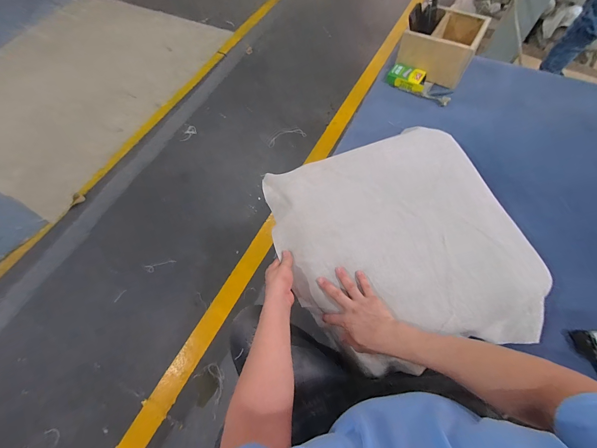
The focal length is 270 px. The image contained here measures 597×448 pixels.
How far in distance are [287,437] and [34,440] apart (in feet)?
5.30

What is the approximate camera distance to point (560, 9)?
1563 millimetres

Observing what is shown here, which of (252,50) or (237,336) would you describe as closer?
(237,336)

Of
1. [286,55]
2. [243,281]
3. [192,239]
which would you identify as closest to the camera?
[243,281]

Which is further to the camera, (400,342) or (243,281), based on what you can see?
(243,281)

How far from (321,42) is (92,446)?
9.551 ft

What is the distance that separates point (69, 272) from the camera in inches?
55.63

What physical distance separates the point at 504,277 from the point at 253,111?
1870 millimetres

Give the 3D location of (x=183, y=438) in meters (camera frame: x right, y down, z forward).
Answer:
(-0.507, 0.945, 1.173)

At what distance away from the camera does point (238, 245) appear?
173.0 centimetres

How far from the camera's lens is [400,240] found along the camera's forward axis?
0.60m

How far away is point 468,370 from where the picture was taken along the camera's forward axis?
1.309 ft

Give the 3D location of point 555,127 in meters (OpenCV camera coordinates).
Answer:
(0.786, -0.294, 0.811)

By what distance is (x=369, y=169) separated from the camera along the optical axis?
2.205ft

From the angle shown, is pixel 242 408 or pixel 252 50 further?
pixel 252 50

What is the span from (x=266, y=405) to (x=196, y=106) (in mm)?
2138

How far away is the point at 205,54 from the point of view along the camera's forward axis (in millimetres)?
2272

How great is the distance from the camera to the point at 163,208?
1.62 m

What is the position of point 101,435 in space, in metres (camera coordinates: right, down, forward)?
(-0.872, 0.933, 1.173)

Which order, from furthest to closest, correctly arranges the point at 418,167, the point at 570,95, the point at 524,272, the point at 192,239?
the point at 192,239, the point at 570,95, the point at 418,167, the point at 524,272

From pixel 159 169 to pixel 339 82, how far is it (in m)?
1.47

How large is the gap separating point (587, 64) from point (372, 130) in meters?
1.75

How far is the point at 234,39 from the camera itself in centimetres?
236.7
